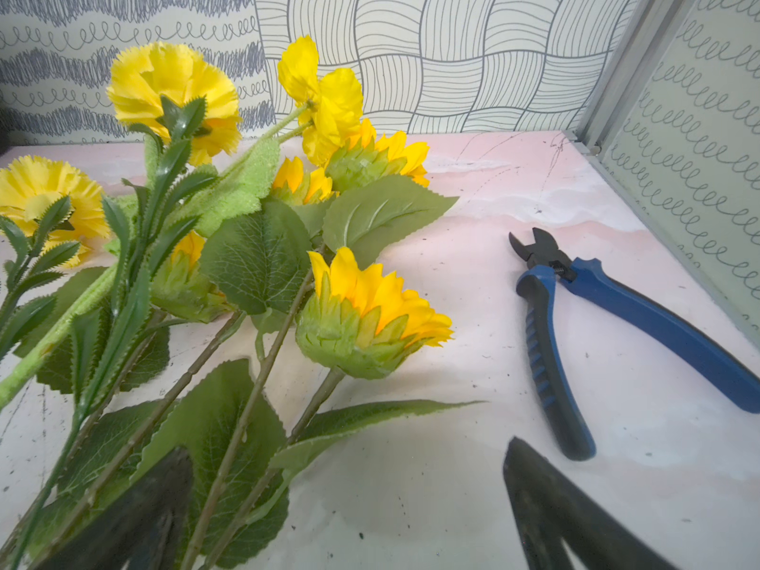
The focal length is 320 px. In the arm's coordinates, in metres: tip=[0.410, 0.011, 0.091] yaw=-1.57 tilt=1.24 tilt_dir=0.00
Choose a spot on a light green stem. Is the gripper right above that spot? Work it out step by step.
Light green stem: pixel (10, 386)
Going straight down, the gripper lands at: (347, 515)
Gap right in the picture ~ -0.138 m
Gap up in the picture ~ 0.030 m
Picture right, in the arm's axes = (cos(yaw), sin(yaw)) = (cos(-1.57), sin(-1.57)) = (0.001, -1.000)
Picture up, in the arm's axes = (-sin(yaw), cos(yaw)) = (1.000, 0.001)
Move = gap right * picture right + gap up * picture up = -0.138 * (0.001, -1.000) + 0.030 * (1.000, 0.001) = (0.030, 0.138) m
Goal = tip + move = (0.410, 0.011) + (0.030, 0.138) = (0.440, 0.149) m
Length of the move = sqrt(0.030**2 + 0.138**2) = 0.141 m
Lined up (within 0.02 m)? 0.141 >= 0.02, so no
